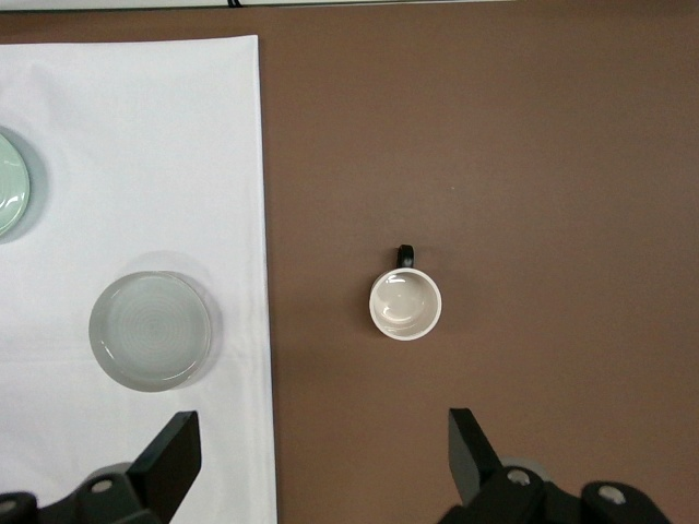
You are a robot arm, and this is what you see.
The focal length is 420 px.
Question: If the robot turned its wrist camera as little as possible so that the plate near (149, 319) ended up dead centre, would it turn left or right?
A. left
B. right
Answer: A. left

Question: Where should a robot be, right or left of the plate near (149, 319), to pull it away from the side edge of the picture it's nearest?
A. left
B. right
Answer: B. right

